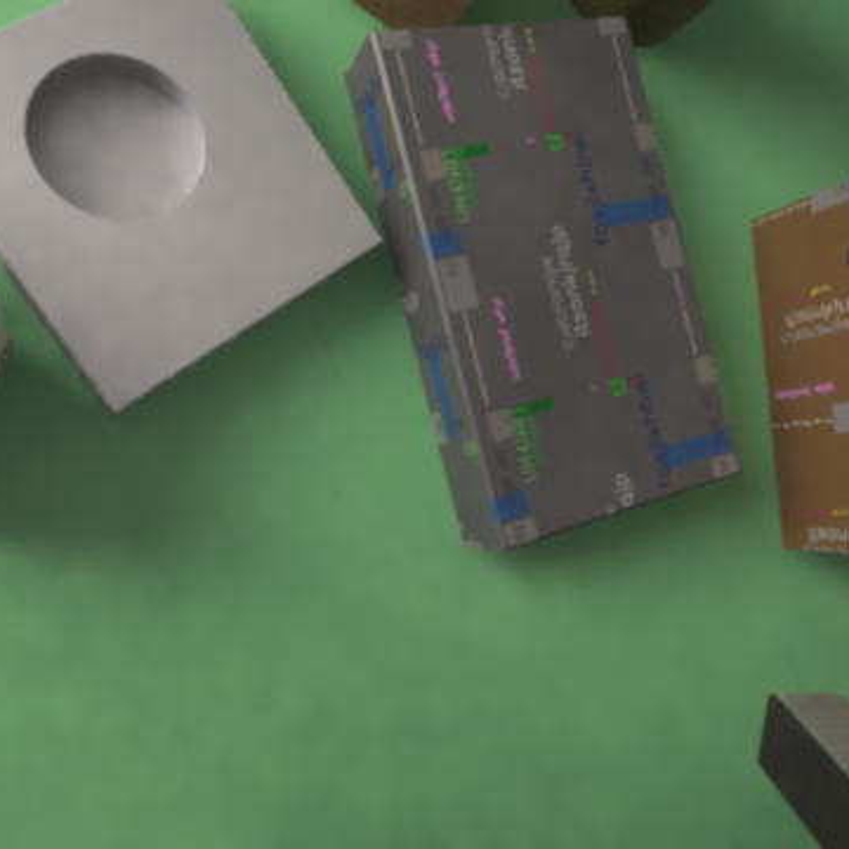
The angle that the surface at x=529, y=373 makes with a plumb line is 90 deg.
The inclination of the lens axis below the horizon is 65 deg.
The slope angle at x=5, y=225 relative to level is 0 deg.
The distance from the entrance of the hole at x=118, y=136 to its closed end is 0.009m.
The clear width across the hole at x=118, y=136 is 0.035m.
